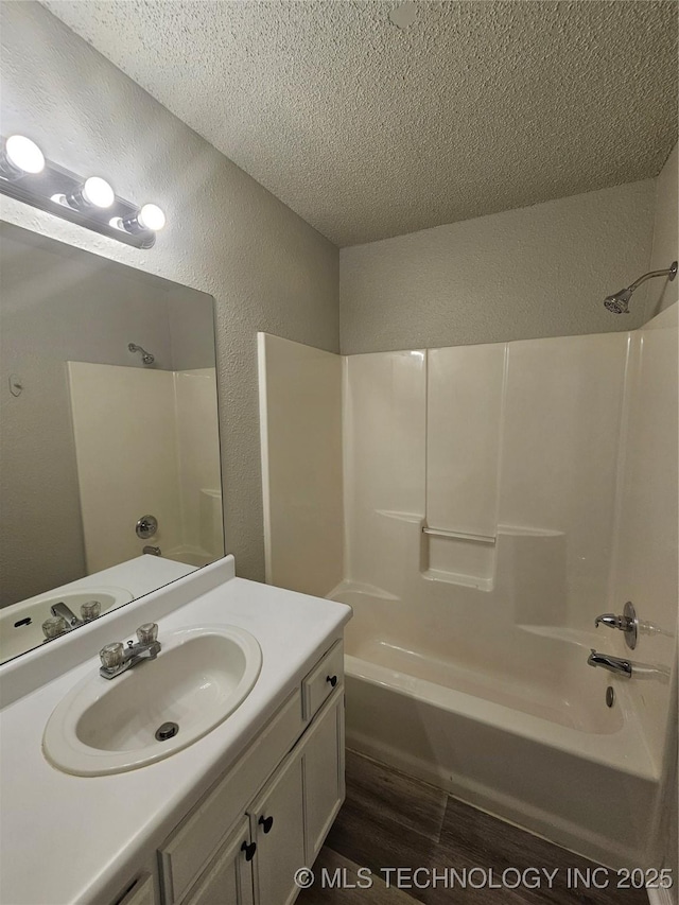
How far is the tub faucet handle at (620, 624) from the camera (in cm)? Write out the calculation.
Edge pixels: (629, 601), (629, 649)
Real size ≈ 18.5 cm
Size in the image = 649 − 601 = 48 px
Focal length ≈ 350 px
Depth = focal length × real size ÷ size in the image = 350 × 18.5 ÷ 48 = 134.9 cm
